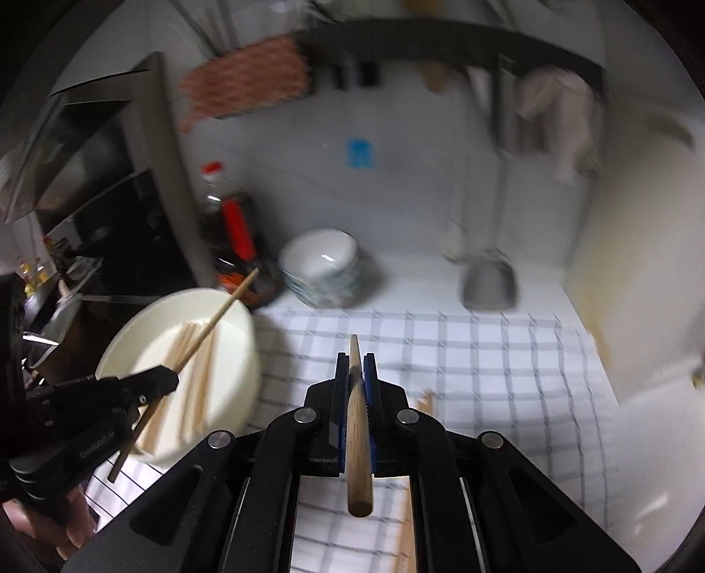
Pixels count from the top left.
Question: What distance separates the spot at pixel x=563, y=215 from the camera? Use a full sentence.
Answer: The spot at pixel x=563, y=215 sits 0.347 metres from the camera.

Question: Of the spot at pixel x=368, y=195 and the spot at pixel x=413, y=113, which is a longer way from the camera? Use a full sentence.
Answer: Checking the spot at pixel x=368, y=195 against the spot at pixel x=413, y=113, the farther from the camera turns out to be the spot at pixel x=368, y=195.

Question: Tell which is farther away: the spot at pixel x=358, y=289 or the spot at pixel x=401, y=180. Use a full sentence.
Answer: Seen from the camera, of the spot at pixel x=358, y=289 and the spot at pixel x=401, y=180 the further one is the spot at pixel x=358, y=289.

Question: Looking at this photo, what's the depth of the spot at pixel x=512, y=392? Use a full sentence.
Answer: The estimated depth of the spot at pixel x=512, y=392 from the camera is 0.290 metres.

